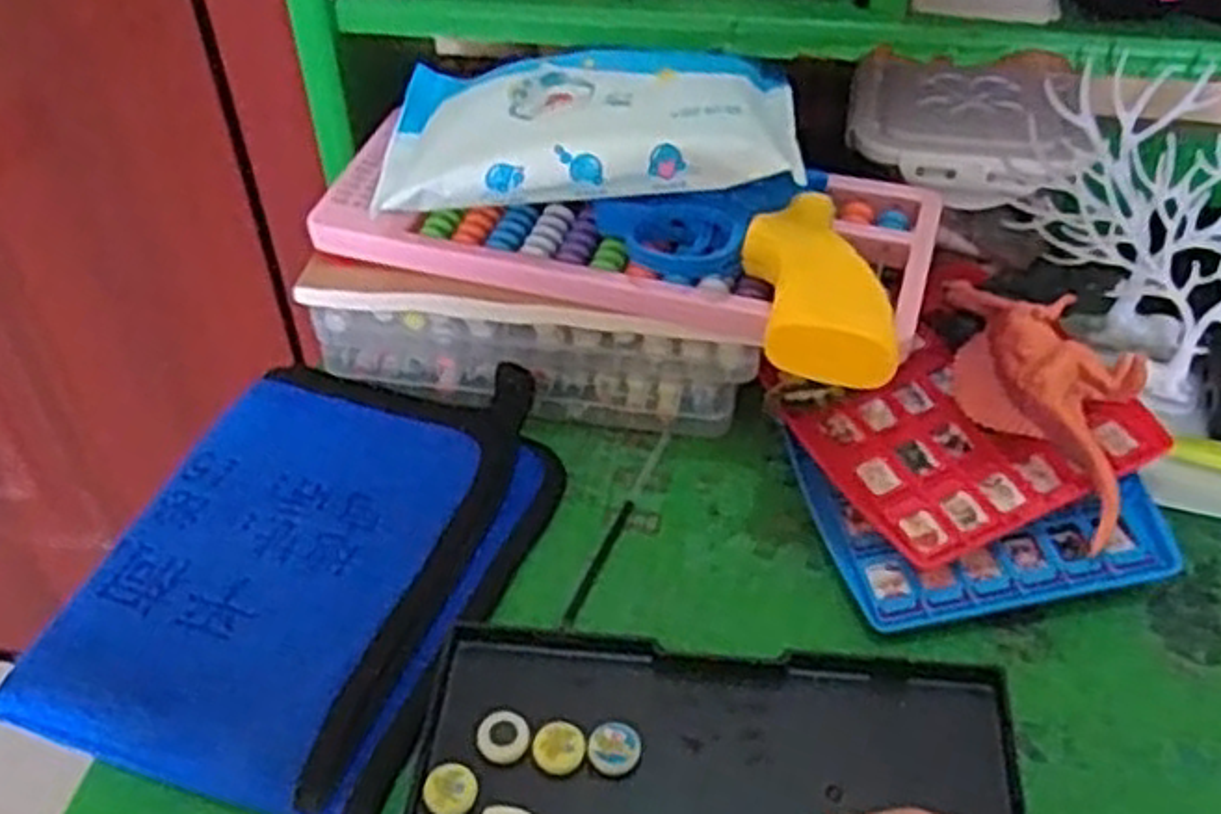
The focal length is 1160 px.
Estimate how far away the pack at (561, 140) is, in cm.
47.6
